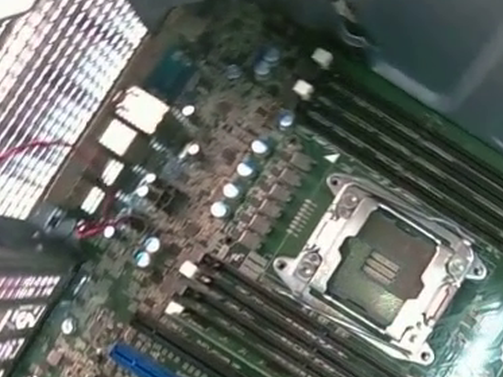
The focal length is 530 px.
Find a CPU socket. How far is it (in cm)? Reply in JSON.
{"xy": [382, 265], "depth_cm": 29.5}
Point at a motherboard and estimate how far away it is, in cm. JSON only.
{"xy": [328, 272], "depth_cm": 28.9}
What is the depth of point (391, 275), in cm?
29.5
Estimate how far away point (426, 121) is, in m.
0.30
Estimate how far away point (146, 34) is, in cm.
26.3
